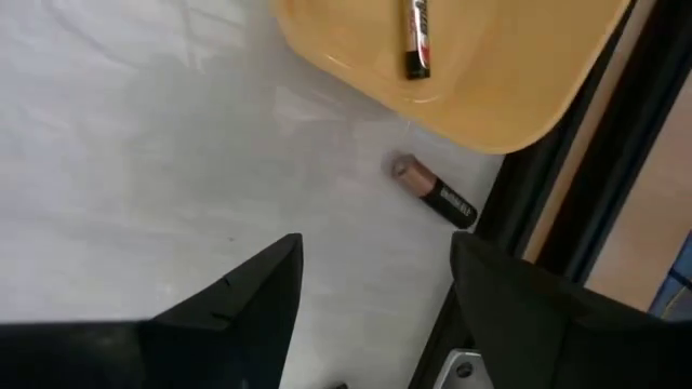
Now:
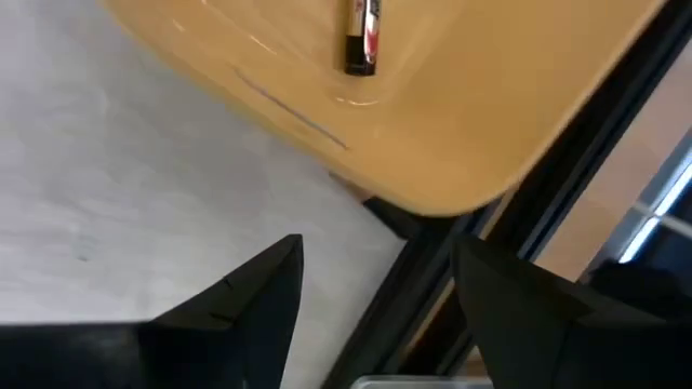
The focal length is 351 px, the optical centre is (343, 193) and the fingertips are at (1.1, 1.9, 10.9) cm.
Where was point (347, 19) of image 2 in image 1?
[404, 40]
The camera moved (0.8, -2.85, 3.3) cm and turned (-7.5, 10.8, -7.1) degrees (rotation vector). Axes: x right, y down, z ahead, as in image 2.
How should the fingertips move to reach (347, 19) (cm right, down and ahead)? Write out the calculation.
In image 1: (404, 40)
Lens distortion: small
Without the rotation = (404, 40) rotated by (7.5, -10.8, 7.1) degrees = (361, -9)
Parallax in y = -9 - 19 = -28 px
Pixels from centre = -9 - 193 = -202 px
Depth = (focal length * move down - pixels from centre * move ahead) / parallax = (351 * (-2.85) - (-202) * 3.3) / (-28) = (-1000.35 - (-666.6)) / (-28) = -333.75 / (-28) = 11.9 cm
Right of the camera = (x - centre x) * depth / focal length = (347 - 343) * 11.9 / 351 = 0.1 cm
Down from the camera = (y - centre y) * depth / focal length = (19 - 193) * 11.9 / 351 = -5.9 cm
Offset = (right, down, depth) - fingertips = (0.1, -5.9, 11.9) - (1.1, 1.9, 10.9) = (-1.0, -7.8, 1.0) cm
Between the fingers? no
